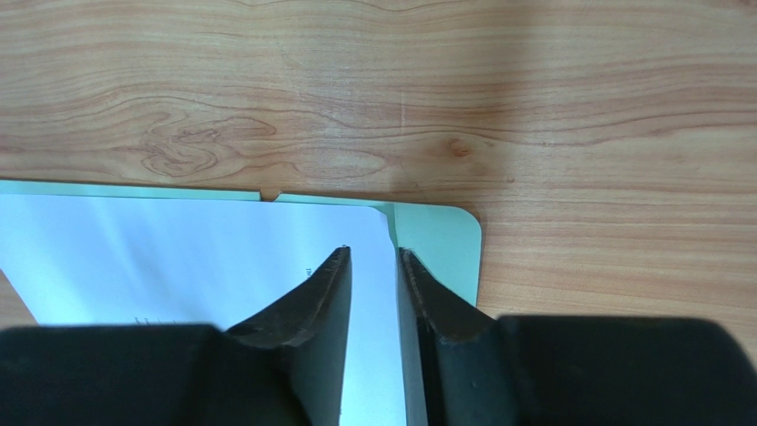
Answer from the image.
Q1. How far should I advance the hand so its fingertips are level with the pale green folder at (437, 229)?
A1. Approximately 2.2 cm

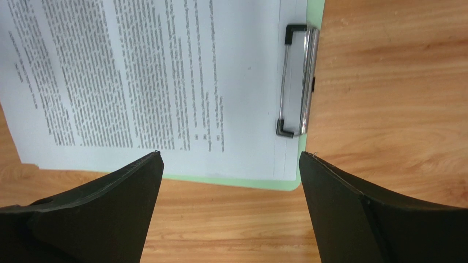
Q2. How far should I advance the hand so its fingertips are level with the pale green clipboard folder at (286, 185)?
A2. Approximately 2.8 cm

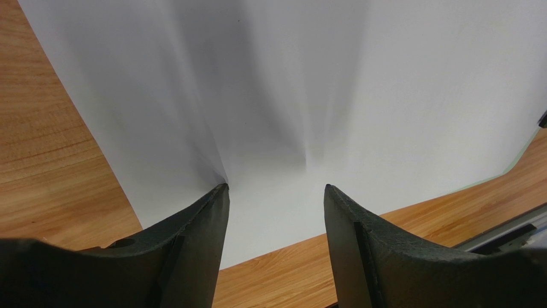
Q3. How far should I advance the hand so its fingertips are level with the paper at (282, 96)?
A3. Approximately 2.1 cm

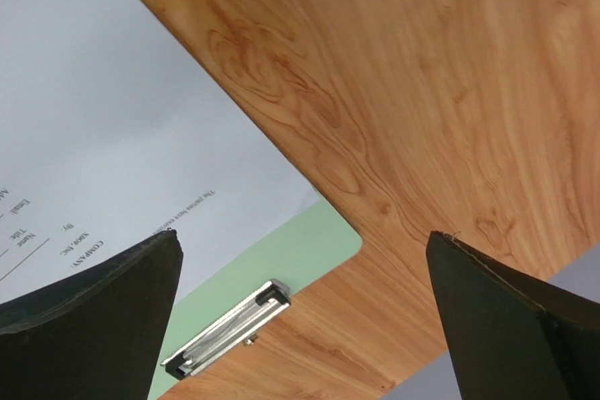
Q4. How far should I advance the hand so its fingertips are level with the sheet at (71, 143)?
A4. Approximately 4.6 cm

